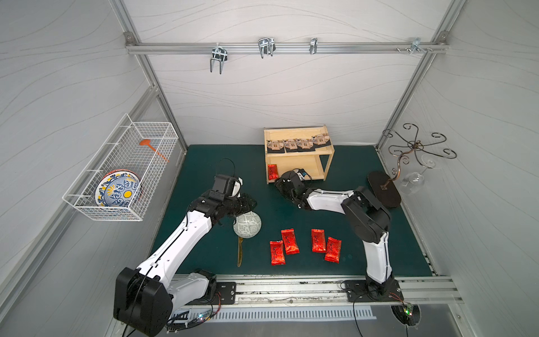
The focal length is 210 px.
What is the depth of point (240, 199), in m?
0.723
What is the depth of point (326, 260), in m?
0.815
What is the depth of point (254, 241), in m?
0.862
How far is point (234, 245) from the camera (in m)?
0.861
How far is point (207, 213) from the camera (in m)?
0.542
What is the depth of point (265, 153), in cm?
89.9
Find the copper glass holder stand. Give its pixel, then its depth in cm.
(385, 187), 102.5 cm
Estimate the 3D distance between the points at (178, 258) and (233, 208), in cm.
24.3
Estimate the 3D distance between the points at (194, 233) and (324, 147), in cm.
65.1
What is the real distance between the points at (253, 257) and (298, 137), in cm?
56.5
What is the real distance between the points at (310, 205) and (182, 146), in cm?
88.6
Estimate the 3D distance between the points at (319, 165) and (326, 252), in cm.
46.4
